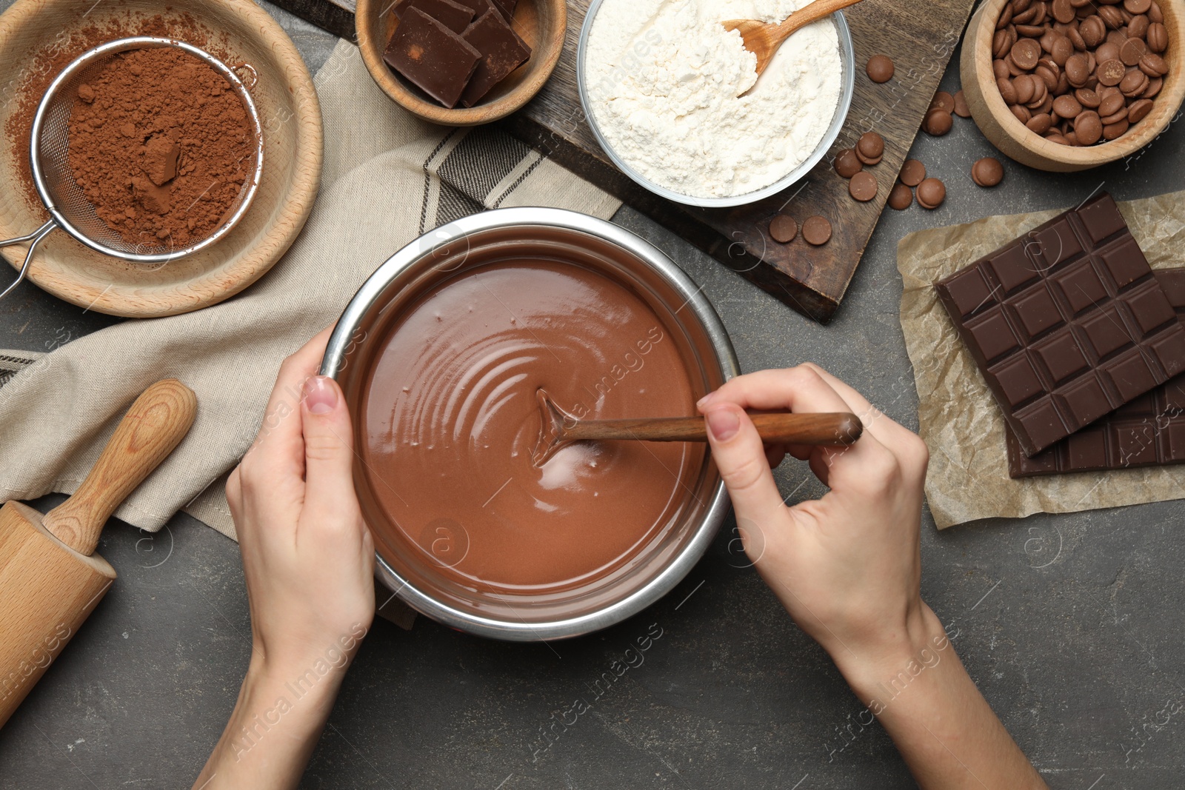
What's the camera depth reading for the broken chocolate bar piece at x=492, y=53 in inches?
23 inches from the camera.

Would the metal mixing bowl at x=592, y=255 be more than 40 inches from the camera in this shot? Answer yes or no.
no

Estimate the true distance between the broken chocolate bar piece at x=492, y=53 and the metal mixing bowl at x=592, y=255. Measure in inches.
~6 inches

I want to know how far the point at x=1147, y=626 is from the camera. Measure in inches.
Roughly 26 inches from the viewpoint.

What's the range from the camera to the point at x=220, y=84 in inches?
I'd say 24 inches.

